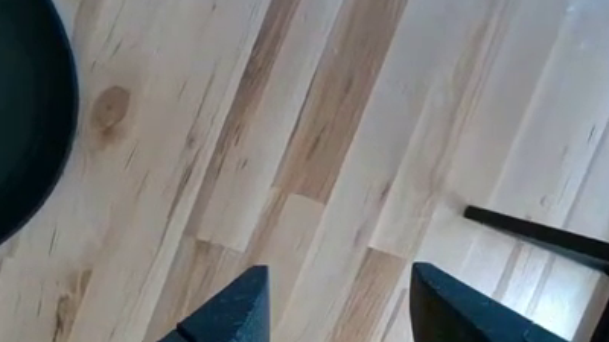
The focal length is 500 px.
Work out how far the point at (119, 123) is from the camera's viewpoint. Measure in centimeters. 29.0 centimeters
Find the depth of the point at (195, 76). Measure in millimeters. 303 millimeters
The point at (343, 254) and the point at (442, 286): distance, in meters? 0.271 meters
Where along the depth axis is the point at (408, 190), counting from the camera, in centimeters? 37.0 centimeters
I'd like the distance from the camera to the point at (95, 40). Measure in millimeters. 280 millimeters
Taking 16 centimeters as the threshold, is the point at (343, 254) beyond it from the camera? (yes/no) yes
